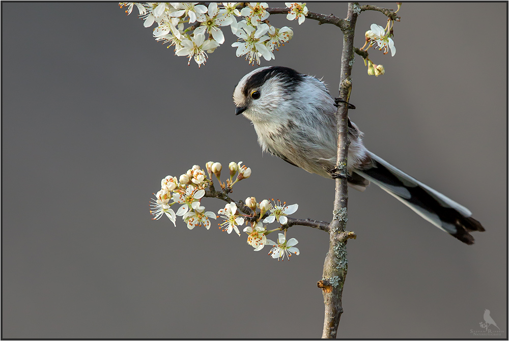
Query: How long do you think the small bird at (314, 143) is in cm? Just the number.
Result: 14.6
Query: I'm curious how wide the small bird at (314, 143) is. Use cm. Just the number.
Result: 3.9
